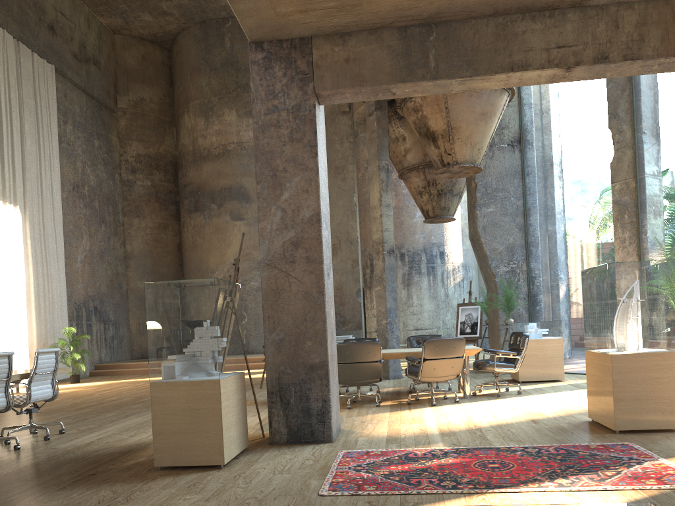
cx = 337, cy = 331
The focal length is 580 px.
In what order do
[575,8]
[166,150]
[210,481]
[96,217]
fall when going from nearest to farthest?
[210,481], [575,8], [96,217], [166,150]

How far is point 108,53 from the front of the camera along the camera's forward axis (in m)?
19.5

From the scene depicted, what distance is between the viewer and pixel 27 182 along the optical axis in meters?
14.4

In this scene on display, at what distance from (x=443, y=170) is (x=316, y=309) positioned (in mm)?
5433

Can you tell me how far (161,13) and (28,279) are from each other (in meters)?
10.2

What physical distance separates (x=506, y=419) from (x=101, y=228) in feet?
52.1

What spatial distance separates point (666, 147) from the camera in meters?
13.7

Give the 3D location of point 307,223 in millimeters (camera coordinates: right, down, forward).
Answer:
(-285, -1022, 5497)

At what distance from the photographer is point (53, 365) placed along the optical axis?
675 cm

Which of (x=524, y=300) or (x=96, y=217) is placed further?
(x=96, y=217)

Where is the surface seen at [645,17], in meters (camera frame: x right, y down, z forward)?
(2.73, -2.79, 5.14)

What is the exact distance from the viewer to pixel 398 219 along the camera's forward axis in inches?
737

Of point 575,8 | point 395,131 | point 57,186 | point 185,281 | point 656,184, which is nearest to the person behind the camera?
point 575,8

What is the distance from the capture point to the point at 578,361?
1041 inches

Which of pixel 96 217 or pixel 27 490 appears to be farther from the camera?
pixel 96 217

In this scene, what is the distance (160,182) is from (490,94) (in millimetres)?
14468

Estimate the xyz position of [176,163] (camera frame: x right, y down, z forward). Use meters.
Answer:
(-5.94, -6.20, 21.34)

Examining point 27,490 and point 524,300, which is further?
point 524,300

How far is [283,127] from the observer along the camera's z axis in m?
5.51

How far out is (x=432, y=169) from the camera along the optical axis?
45.6 feet

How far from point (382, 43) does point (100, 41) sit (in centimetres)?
1726

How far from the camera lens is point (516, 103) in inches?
454

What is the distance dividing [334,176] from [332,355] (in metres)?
7.54
